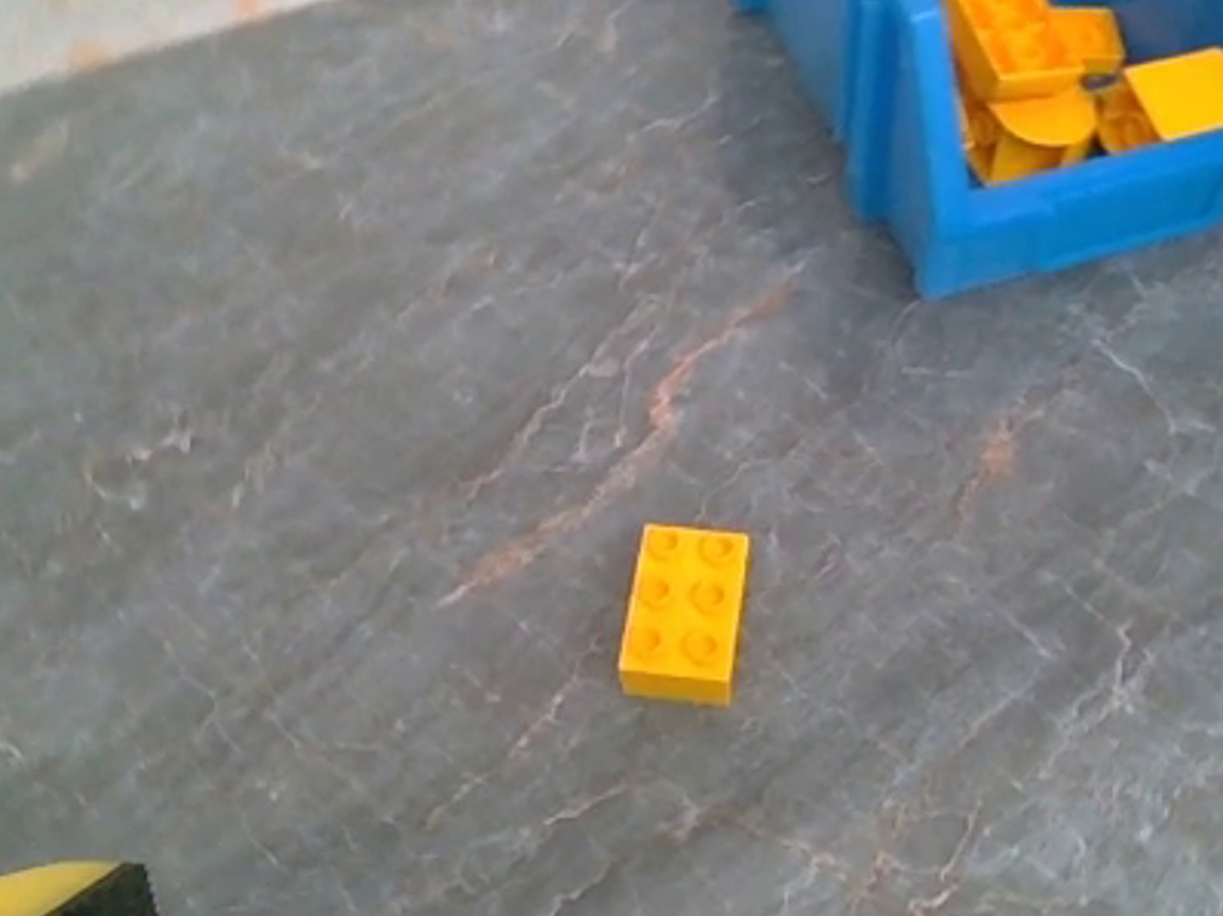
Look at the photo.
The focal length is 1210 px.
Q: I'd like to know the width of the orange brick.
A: 3.2 cm
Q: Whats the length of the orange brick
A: 5.2 cm
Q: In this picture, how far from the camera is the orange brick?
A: 34.9 cm
